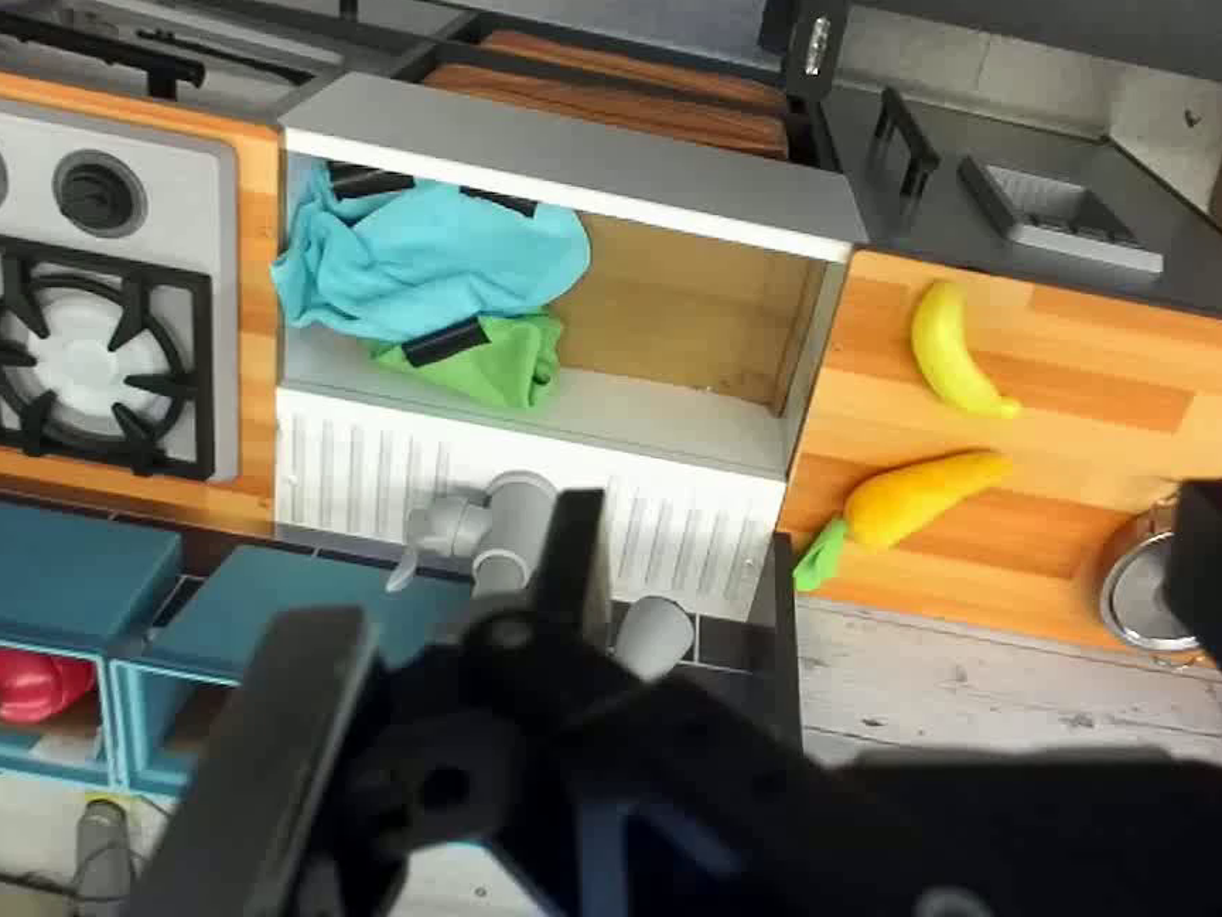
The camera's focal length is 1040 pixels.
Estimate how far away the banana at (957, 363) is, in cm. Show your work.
Real size ≈ 8.9 cm
Edge pixels: (923, 292), (983, 417)
Size in pixels = √((983 − 923)² + (417 − 292)²) = 139 px
Distance from the camera = focal length × real size ÷ size in pixels = 1040 × 8.9 ÷ 139 = 66.6 cm
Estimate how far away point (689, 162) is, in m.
0.710
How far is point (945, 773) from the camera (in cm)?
9.6
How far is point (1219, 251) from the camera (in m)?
0.783
